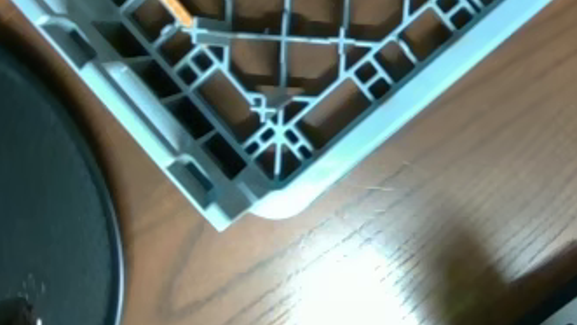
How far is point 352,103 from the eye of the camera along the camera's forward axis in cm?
36.8

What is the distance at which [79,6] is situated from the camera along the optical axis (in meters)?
0.325

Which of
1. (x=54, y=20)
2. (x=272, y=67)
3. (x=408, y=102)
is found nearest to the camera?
(x=54, y=20)

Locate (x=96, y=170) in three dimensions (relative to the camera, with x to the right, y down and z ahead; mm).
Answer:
(-130, 5, 396)

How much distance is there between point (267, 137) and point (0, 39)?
0.645 feet

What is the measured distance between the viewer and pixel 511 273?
0.389 m

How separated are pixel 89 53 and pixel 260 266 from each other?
7.41 inches

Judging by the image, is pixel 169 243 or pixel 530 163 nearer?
pixel 530 163

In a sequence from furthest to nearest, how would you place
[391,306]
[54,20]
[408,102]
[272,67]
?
1. [391,306]
2. [272,67]
3. [408,102]
4. [54,20]

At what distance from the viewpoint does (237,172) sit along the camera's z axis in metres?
0.367

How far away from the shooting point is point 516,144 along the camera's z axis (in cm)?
37.0

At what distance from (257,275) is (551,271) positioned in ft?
0.677

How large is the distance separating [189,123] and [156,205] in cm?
7.6

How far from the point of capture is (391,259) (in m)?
0.396

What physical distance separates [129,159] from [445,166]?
0.715ft

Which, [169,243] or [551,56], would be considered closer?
[551,56]

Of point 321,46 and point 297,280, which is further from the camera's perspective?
point 297,280

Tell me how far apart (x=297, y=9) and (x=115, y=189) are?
0.179m

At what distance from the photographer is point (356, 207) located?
39.1cm

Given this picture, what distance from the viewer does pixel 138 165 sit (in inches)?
15.84

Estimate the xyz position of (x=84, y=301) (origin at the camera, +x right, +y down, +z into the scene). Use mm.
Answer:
(-146, 100, 422)

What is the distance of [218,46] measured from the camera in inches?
14.51

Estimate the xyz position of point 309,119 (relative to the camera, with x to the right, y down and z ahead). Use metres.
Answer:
(0.014, -0.028, 0.374)
